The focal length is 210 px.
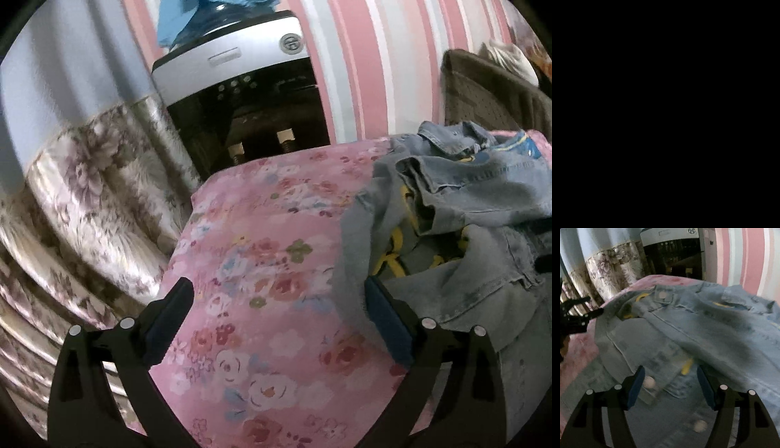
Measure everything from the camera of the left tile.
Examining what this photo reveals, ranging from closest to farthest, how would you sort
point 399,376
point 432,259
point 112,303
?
1. point 399,376
2. point 432,259
3. point 112,303

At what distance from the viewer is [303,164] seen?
0.340 metres

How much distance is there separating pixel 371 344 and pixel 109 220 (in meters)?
0.413

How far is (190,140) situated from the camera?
0.469 metres

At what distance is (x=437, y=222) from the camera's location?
0.437ft

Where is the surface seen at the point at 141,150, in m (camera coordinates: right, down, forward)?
(-0.341, -0.179, 0.442)

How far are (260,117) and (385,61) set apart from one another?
0.573 m

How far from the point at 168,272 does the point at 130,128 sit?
40.5 cm

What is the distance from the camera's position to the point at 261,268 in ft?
0.699

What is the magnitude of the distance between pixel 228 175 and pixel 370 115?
0.658m

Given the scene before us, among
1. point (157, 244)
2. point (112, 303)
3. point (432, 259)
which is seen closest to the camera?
point (432, 259)

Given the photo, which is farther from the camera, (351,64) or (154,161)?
(351,64)

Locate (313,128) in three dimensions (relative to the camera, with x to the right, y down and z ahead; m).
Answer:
(0.095, -0.226, 0.483)

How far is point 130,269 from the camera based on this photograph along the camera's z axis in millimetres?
338

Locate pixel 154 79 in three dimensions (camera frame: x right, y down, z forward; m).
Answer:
(-0.277, -0.324, 0.349)

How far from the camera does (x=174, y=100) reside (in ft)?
1.286

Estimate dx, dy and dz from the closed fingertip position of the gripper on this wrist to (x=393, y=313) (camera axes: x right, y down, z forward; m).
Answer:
(0.049, 0.004, -0.058)

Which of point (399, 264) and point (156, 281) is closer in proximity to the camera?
point (399, 264)

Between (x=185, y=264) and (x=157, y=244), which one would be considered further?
(x=157, y=244)

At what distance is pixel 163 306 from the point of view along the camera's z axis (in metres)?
0.079

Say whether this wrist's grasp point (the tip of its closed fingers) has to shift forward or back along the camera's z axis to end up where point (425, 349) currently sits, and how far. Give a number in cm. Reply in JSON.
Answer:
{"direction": "back", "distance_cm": 8.2}

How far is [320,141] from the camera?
0.502 metres

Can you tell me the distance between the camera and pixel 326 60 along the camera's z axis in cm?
57.7

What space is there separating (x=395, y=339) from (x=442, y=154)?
0.302m

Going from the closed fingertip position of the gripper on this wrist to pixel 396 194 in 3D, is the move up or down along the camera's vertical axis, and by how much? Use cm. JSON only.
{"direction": "up", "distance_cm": 5.6}

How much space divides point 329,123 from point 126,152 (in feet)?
2.296

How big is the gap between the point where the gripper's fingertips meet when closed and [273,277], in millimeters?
73
